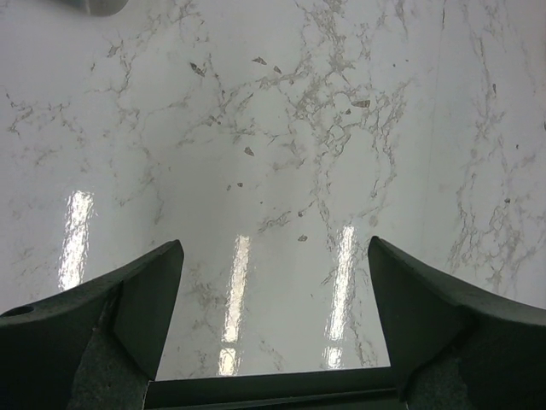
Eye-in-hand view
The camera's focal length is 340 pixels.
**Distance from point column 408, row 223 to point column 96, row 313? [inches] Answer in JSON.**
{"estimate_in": 15.1}

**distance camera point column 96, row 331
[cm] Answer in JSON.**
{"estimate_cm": 7.9}

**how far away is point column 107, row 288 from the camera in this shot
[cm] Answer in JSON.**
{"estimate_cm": 9.1}

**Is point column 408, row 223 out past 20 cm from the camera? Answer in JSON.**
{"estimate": true}

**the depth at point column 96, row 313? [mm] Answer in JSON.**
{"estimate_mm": 79}

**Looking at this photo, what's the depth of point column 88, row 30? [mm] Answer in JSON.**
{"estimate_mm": 271}

